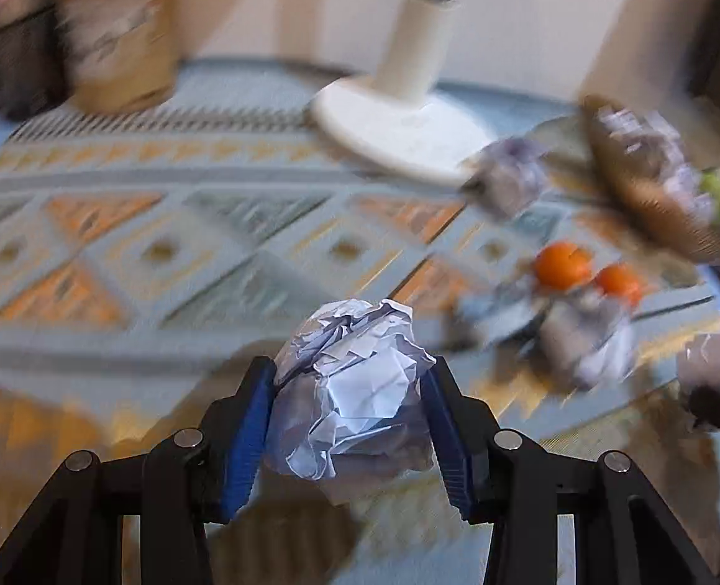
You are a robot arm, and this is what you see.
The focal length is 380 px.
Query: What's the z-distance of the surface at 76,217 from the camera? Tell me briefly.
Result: About 17.4 cm from the camera.
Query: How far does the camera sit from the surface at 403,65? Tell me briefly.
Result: 27.4 cm.
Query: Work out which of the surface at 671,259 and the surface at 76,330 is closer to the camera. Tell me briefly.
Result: It looks like the surface at 76,330 is nearer.
